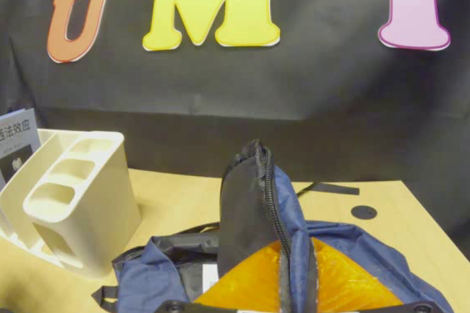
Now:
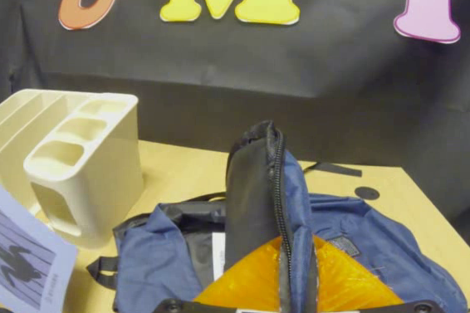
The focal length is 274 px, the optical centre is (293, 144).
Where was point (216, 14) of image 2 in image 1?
[197, 40]
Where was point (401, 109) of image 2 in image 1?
[394, 122]
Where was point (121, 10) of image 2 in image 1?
[106, 41]
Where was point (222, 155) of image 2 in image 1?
[216, 181]
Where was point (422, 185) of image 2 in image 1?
[422, 198]
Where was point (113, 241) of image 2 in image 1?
[113, 271]
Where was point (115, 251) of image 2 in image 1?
[115, 281]
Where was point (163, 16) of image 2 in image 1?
[145, 45]
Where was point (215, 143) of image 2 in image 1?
[208, 169]
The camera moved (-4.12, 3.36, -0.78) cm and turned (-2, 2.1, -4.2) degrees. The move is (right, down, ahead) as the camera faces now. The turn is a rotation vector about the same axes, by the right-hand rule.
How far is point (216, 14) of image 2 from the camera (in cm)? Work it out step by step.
Match in image 1: (197, 40)
Lens distortion: too large to triangulate
Depth by eye ≈ 55.5 cm
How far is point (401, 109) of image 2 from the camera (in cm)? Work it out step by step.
Match in image 1: (394, 122)
Lens distortion: too large to triangulate
Depth by eye ≈ 59.7 cm
